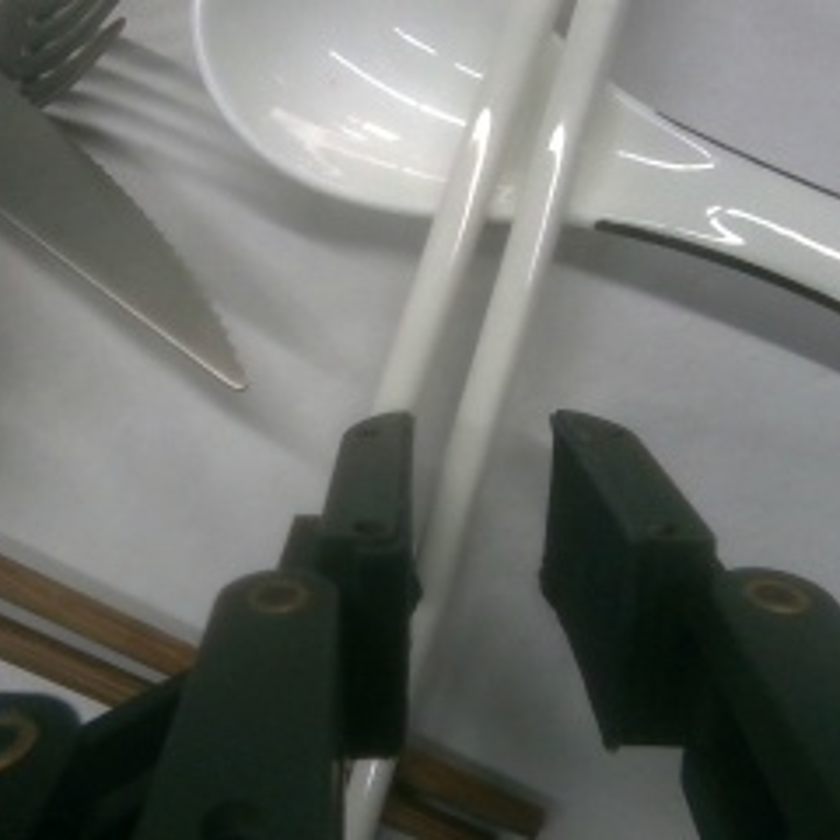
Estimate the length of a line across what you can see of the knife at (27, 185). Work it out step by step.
Real size ≈ 1.6 cm
Opposite edges: (5, 214), (65, 137)
Apparent size = √((65 - 5)² + (214 - 137)²) = 98 px
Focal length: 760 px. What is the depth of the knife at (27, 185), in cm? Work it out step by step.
Depth = focal length · real size / apparent size = 760 · 1.6 / 98 = 12.4 cm
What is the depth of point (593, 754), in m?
0.11
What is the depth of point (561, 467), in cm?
8.9
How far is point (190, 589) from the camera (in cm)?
12.2
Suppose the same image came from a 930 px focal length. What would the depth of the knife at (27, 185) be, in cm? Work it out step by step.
Depth = focal length · real size / apparent size = 930 · 1.6 / 98 = 15.2 cm
